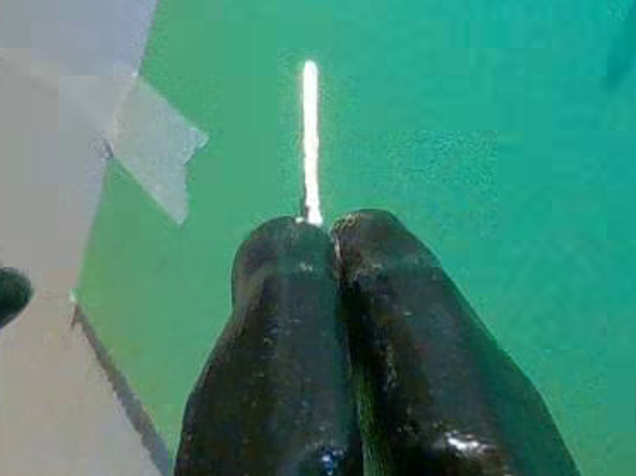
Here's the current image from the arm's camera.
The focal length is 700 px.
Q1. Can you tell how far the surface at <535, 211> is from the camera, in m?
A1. 0.175 m.

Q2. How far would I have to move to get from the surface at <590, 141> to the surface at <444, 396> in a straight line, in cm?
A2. 12.0 cm.

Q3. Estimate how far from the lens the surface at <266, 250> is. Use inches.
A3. 3.2 in.

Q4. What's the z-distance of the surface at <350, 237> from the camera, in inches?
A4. 3.5 in.

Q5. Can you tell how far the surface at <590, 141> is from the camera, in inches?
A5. 6.5 in.

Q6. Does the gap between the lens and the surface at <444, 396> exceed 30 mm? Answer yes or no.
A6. Yes.

